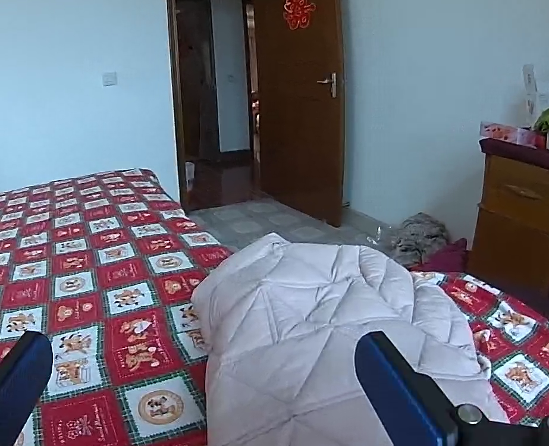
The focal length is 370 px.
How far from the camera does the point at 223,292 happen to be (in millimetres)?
423

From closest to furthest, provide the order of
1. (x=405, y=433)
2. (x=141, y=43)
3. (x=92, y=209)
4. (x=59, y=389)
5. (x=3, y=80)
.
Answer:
1. (x=405, y=433)
2. (x=59, y=389)
3. (x=92, y=209)
4. (x=3, y=80)
5. (x=141, y=43)

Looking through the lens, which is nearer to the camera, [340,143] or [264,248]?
[264,248]

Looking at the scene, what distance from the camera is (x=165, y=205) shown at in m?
1.01

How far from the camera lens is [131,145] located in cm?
229.6

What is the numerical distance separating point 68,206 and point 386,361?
3.688 ft

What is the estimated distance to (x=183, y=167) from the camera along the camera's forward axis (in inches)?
100.80

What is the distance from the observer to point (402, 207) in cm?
204.4

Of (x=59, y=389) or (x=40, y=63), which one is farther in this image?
(x=40, y=63)

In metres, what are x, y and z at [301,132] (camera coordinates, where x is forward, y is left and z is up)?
(2.562, -0.203, 0.636)

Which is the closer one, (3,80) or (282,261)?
(282,261)

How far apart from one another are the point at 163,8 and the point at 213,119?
2.07m

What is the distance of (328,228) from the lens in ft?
7.97

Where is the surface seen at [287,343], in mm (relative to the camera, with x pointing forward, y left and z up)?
(312, -14, -105)

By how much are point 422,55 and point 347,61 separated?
0.60 m

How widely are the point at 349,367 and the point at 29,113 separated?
2.36 metres

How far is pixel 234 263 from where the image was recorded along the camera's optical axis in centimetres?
46.2

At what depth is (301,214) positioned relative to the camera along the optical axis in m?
2.70

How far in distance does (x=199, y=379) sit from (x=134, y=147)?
220.3 cm

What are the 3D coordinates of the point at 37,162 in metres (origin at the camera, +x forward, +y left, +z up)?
(1.949, 1.479, 0.400)

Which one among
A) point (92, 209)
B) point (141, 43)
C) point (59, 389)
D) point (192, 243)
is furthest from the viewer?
point (141, 43)

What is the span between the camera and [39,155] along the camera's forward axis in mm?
1947

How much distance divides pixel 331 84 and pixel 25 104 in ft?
6.35
